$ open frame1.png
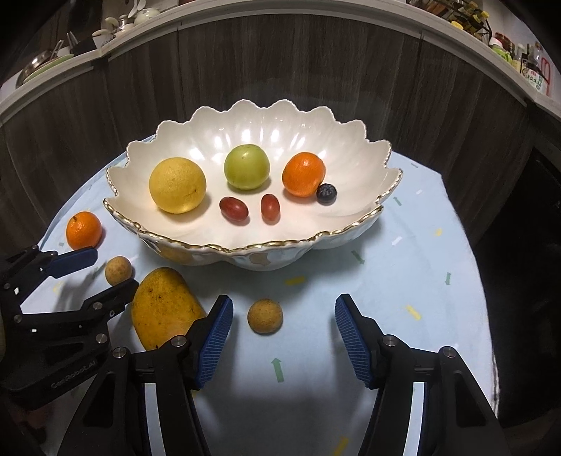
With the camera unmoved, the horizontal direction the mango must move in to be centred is right.
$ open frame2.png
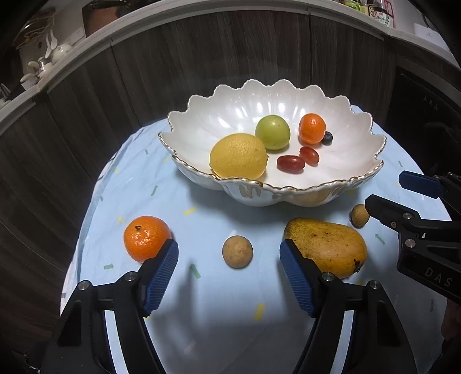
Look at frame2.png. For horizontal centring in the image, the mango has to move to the left.
